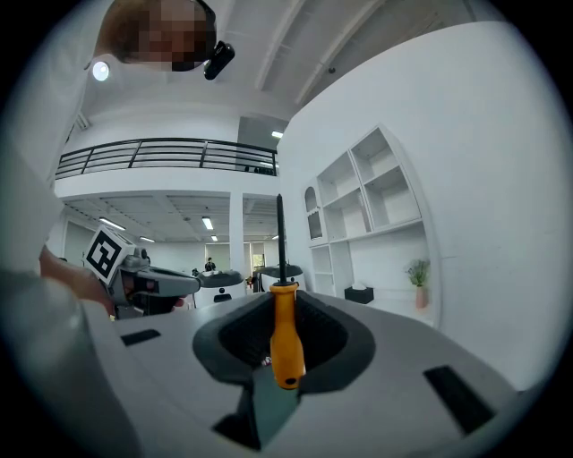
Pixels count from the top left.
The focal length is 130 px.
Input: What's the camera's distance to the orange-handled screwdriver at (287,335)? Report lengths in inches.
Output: around 3.7 inches
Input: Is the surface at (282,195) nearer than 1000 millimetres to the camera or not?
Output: no
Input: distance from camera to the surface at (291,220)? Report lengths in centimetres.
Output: around 218.8 centimetres
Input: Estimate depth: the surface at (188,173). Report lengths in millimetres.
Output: around 1918 millimetres
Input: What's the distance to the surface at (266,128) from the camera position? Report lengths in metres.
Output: around 3.522 metres
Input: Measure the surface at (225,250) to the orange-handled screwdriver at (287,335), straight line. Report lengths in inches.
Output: around 247.1 inches
